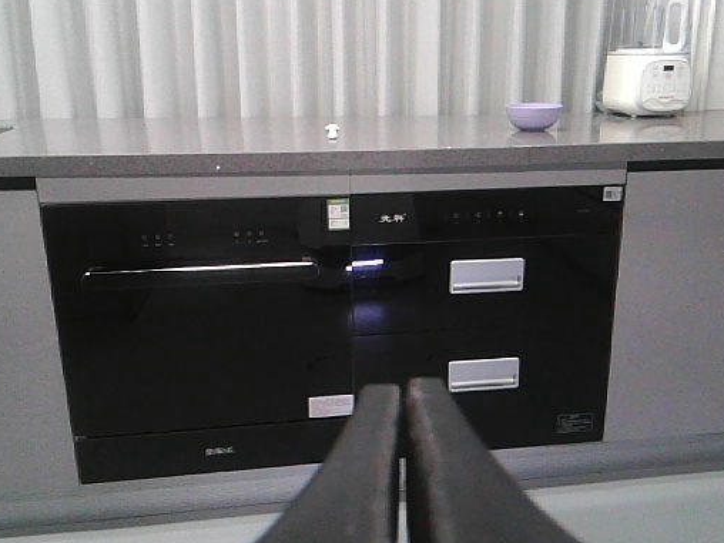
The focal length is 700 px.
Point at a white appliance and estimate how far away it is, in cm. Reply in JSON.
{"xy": [647, 63], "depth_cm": 183.8}
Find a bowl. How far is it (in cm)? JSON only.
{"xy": [526, 116], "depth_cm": 160.4}
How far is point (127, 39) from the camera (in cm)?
188.1
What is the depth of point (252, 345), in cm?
146.9
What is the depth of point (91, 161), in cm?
131.3
